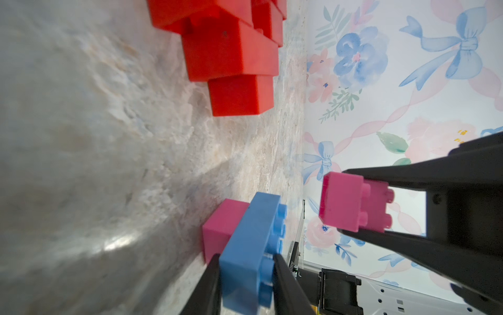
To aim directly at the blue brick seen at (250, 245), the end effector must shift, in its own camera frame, up.
